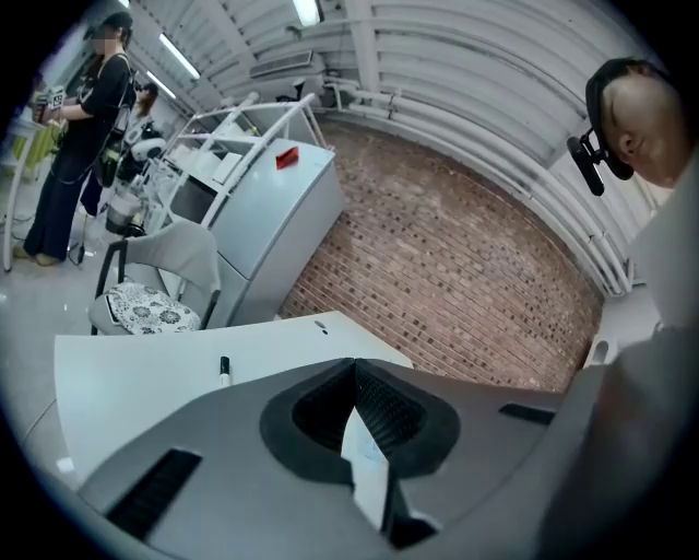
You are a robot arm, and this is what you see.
distance from the surface at x=388, y=212 to the surface at x=439, y=254 is roughly 0.56 m
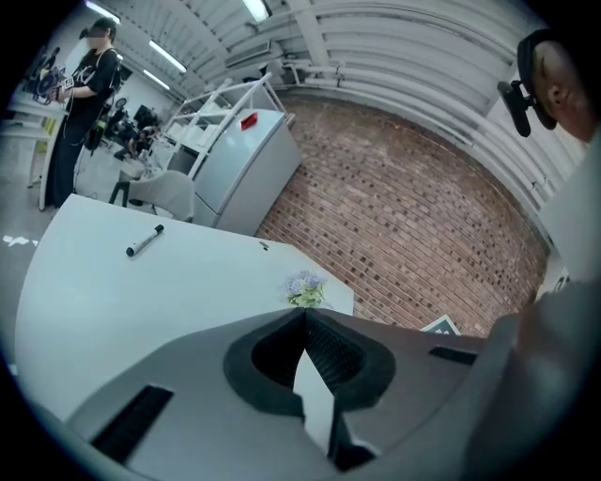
distance from the surface at x=302, y=149 to the surface at x=200, y=287 is roughly 1.63 m
